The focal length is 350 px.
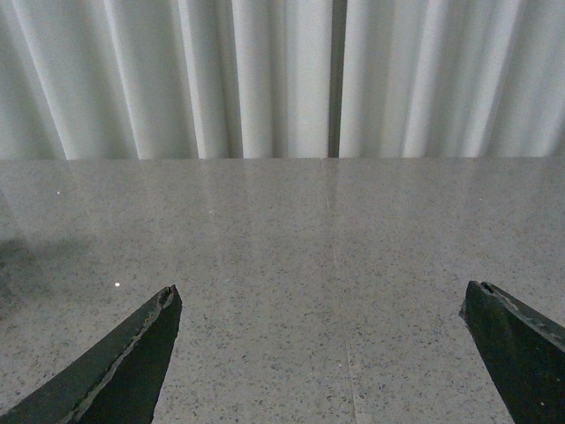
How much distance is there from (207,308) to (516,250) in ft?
1.14

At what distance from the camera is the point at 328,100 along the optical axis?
2.042 ft

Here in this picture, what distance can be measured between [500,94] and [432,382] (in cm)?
55.9

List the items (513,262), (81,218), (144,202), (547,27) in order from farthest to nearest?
(547,27), (144,202), (81,218), (513,262)

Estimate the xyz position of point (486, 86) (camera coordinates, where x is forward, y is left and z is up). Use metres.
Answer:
(0.604, -0.354, 0.226)

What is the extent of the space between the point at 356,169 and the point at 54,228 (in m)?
0.46

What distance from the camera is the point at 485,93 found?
0.61 meters

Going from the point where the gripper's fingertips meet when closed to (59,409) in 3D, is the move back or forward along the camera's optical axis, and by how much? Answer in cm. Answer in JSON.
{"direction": "back", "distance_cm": 4.2}

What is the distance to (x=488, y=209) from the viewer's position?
48.1 cm

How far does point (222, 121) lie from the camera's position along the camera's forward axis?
0.66 metres

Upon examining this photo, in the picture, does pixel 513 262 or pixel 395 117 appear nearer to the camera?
pixel 513 262

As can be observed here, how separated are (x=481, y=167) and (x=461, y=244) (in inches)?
10.76

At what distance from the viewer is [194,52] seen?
57.5 centimetres

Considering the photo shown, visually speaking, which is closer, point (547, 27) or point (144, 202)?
point (144, 202)

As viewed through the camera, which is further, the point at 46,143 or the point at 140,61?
the point at 46,143

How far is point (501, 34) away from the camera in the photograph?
0.56 meters

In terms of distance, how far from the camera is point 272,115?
0.65 metres

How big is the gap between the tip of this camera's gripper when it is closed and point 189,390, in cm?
19.9

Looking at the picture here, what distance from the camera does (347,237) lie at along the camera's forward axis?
42.5 cm

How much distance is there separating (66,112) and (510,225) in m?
0.73

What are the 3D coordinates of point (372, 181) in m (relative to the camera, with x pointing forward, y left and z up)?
(0.565, -0.145, 0.056)

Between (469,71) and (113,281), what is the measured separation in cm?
64.6

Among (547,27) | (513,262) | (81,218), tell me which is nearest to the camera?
(513,262)

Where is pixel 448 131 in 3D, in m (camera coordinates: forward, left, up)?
(0.668, -0.317, 0.163)

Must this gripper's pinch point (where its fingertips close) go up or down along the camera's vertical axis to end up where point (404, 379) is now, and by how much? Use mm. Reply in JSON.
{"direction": "down", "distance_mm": 98}

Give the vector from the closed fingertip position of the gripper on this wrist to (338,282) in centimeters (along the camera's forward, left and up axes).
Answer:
(25.3, -4.8, -4.4)

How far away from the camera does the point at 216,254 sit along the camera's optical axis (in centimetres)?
39.6
